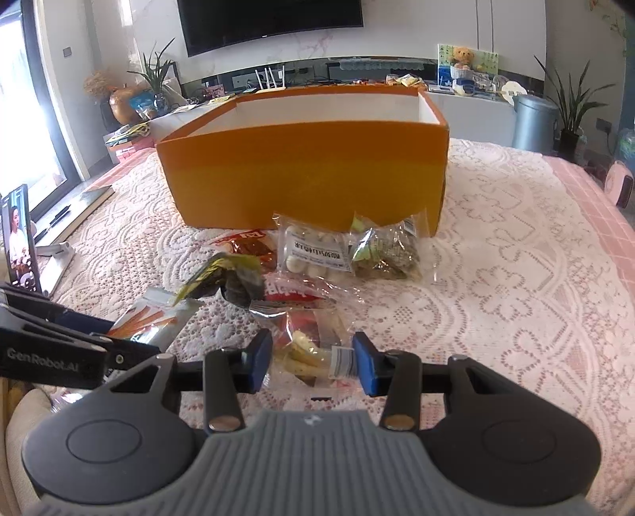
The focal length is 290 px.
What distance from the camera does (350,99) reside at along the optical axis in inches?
15.17

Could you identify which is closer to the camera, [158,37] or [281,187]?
[281,187]

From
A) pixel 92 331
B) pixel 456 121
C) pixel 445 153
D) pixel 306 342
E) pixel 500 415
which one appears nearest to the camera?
pixel 500 415

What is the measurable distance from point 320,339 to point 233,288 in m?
0.090

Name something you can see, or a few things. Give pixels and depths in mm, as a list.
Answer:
- open orange box [302, 175]: 264 mm

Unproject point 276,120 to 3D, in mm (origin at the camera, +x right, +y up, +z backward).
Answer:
(-60, 234, -429)

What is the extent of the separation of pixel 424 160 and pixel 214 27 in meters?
2.002

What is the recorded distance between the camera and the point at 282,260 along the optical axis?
23.1 centimetres

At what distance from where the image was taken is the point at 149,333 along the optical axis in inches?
6.82

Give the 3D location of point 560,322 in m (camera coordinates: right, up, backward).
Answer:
(0.212, -0.047, -0.188)

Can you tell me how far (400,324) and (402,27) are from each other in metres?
1.853

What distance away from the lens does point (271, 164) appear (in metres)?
0.263

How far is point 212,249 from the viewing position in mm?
311

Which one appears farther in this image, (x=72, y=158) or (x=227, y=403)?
(x=72, y=158)

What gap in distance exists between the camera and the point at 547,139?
3.522 ft

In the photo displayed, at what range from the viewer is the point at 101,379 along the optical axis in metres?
0.100

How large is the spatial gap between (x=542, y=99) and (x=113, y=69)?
10.247ft

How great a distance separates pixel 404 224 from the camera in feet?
0.809
